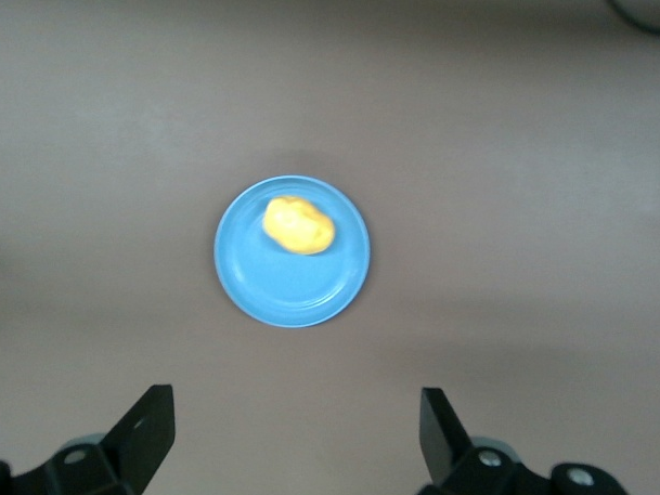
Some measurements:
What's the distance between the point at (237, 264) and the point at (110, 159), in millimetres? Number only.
222
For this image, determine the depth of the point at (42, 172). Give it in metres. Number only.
0.558
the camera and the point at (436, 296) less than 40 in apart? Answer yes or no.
yes
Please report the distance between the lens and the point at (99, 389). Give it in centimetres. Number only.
58.7
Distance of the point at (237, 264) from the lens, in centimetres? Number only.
55.8
